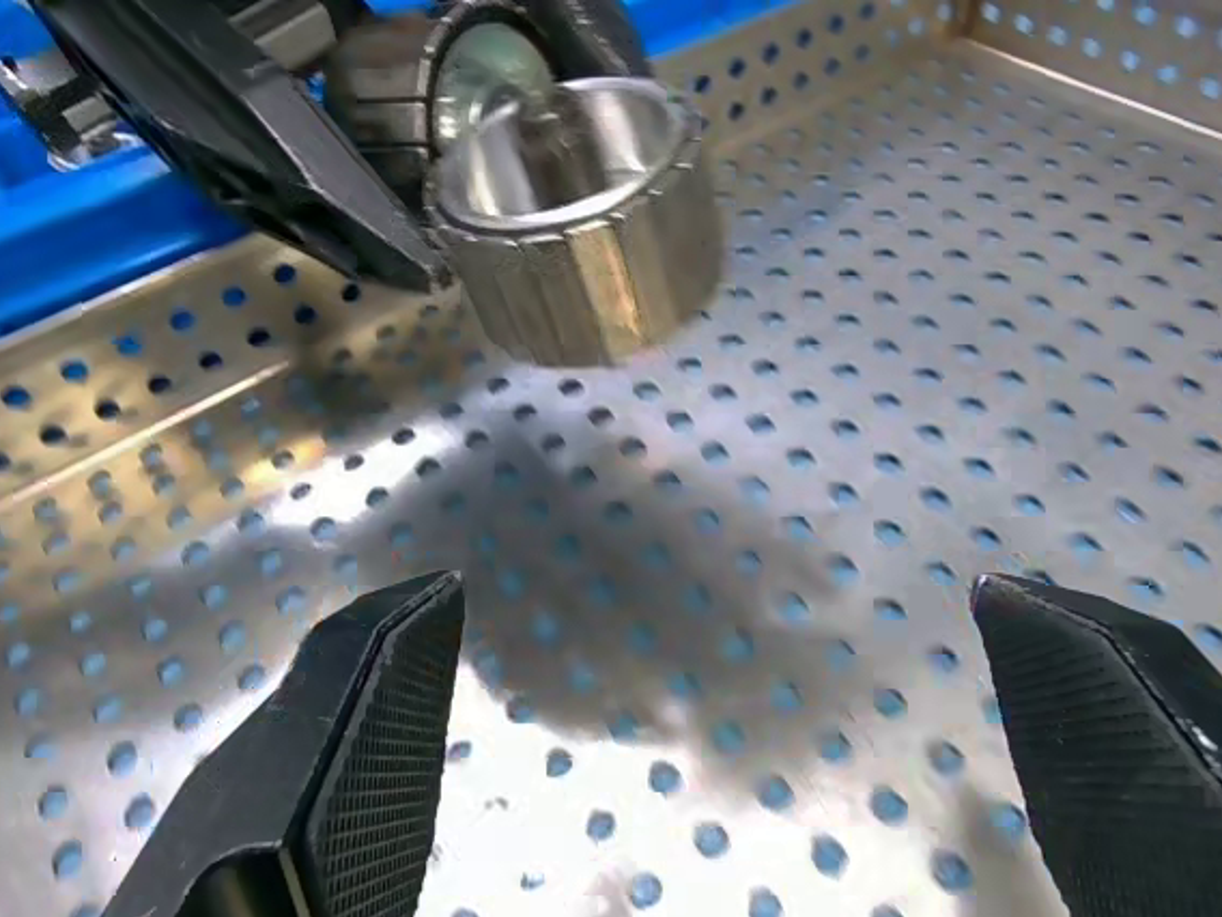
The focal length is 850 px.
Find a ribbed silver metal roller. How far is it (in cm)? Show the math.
Location: (573, 214)
Edges: (466, 283), (705, 164)
Apparent size = √((705 - 466)² + (283 - 164)²) = 267 px
Real size ≈ 3.3 cm
Depth = focal length × real size / apparent size = 850 × 3.3 / 267 = 10.5 cm
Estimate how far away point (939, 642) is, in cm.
17.4
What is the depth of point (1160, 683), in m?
0.072
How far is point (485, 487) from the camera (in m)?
0.210
